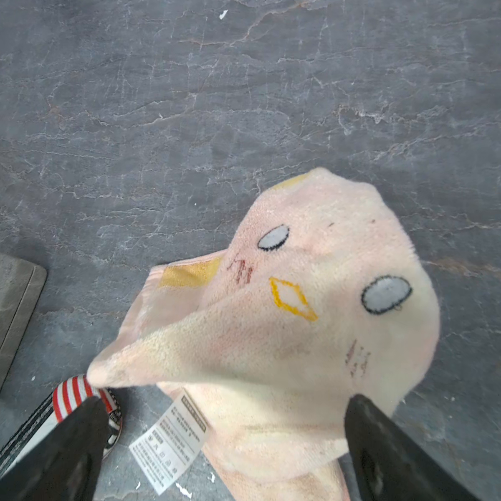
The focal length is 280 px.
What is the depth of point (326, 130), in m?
0.242
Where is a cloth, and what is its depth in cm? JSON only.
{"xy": [294, 320], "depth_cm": 12.1}
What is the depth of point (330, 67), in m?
0.258
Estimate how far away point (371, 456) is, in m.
0.077
